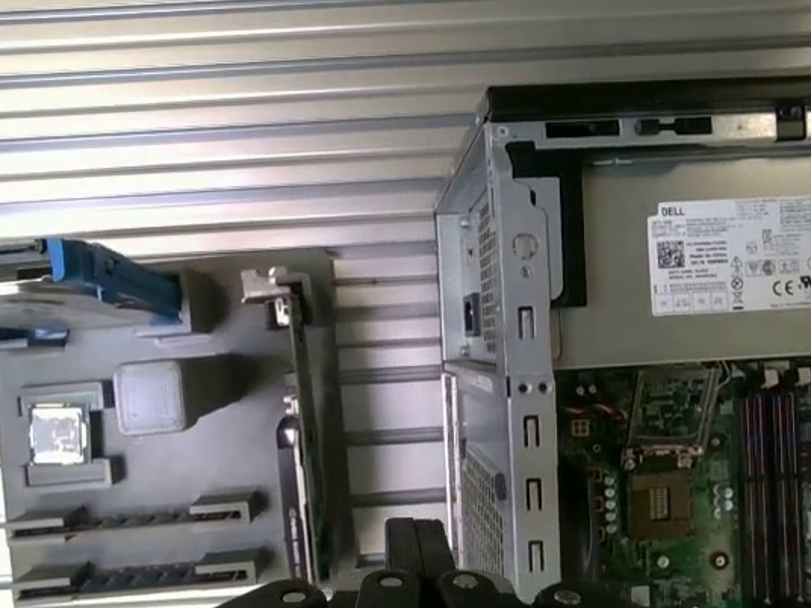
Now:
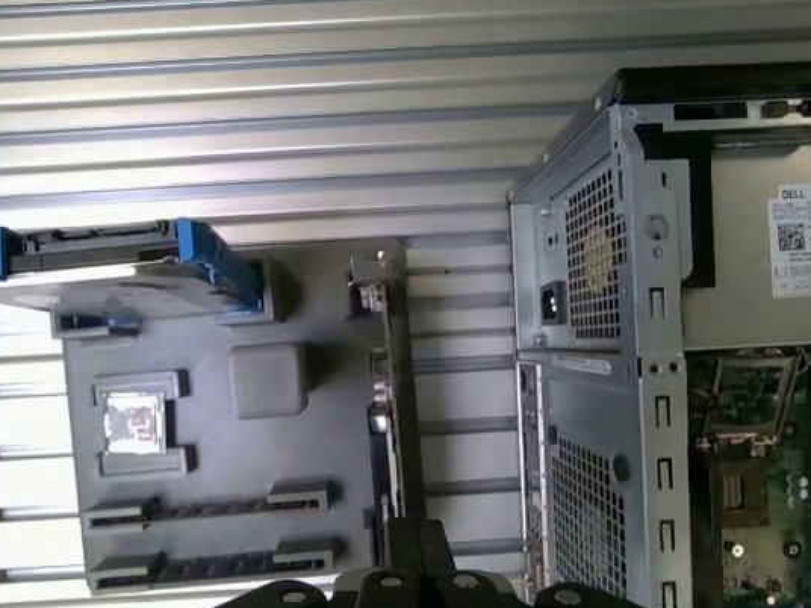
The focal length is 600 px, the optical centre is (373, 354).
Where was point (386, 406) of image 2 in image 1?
[295, 419]
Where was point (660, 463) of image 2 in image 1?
[529, 483]
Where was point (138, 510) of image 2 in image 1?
[60, 521]
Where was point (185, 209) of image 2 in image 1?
[114, 219]
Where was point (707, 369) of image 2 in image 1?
[631, 381]
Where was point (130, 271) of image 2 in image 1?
[13, 289]
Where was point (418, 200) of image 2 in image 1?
[345, 210]
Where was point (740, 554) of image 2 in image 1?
[666, 565]
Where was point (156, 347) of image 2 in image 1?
[82, 357]
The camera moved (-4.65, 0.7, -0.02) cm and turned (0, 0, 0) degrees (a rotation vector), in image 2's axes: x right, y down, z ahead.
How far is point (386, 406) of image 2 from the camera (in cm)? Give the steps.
Match in image 1: (295, 419)
Lens distortion: small
Without the rotation = (295, 419) rotated by (0, 0, 0) degrees = (295, 419)
Disparity in x = 295 − 386 = -91 px
Pixels from centre = 295 − 373 = -78 px
Depth = (focal length × move right − pixels from centre × move ahead) / disparity = (600 × (-4.65) − (-78) × (-0.02)) / (-91) = (-2790 − 1.56) / (-91) = -2791.56 / (-91) = 30.7 cm
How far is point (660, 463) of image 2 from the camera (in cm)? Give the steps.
Match in image 1: (529, 483)
Lens distortion: small
Without the rotation = (529, 483) rotated by (0, 0, 0) degrees = (529, 483)
Disparity in x = 529 − 660 = -131 px
Pixels from centre = 529 − 373 = 156 px
Depth = (focal length × move right − pixels from centre × move ahead) / disparity = (600 × (-4.65) − 156 × (-0.02)) / (-131) = (-2790 − (-3.12)) / (-131) = -2786.88 / (-131) = 21.3 cm
